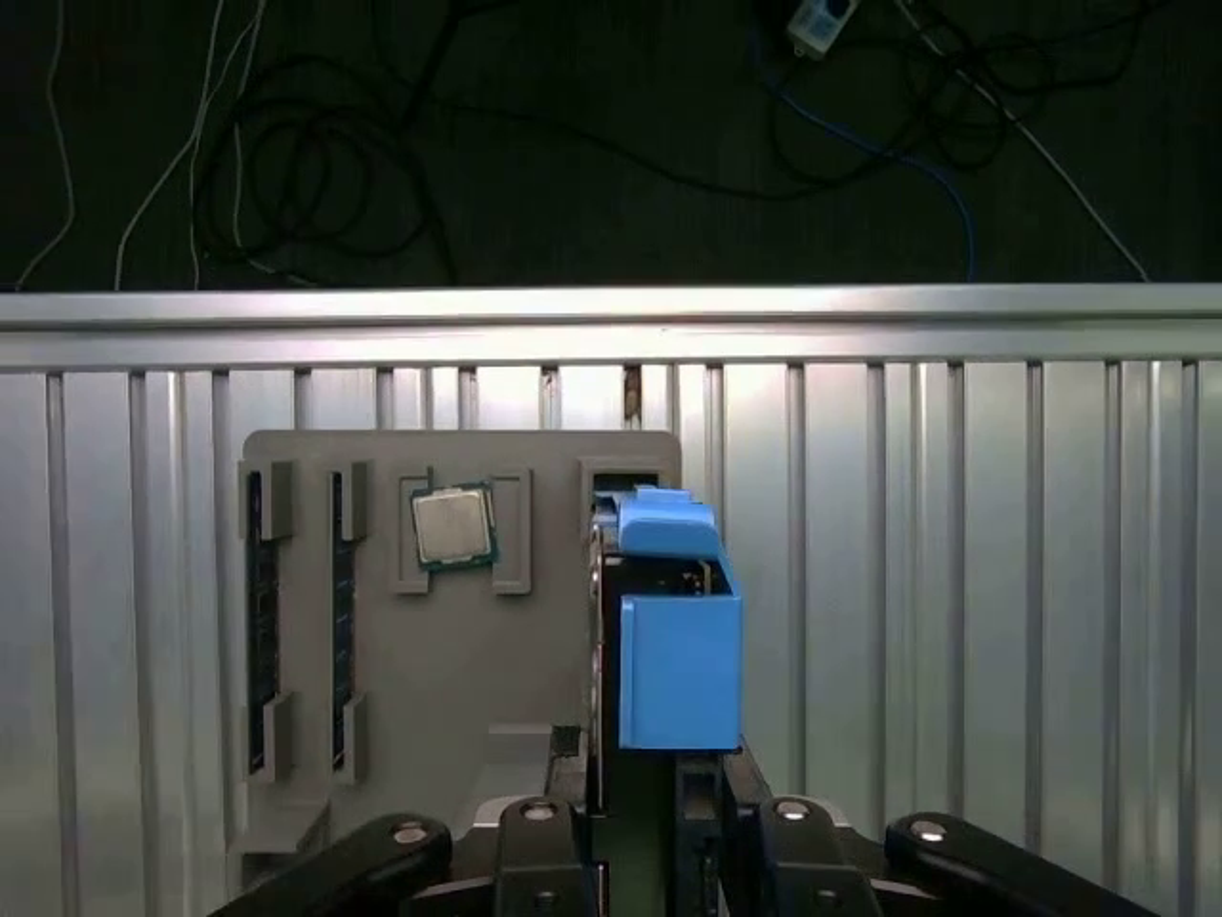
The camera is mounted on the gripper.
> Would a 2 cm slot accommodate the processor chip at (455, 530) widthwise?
Nope.
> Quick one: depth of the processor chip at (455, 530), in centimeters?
Estimated at 34.5 cm.
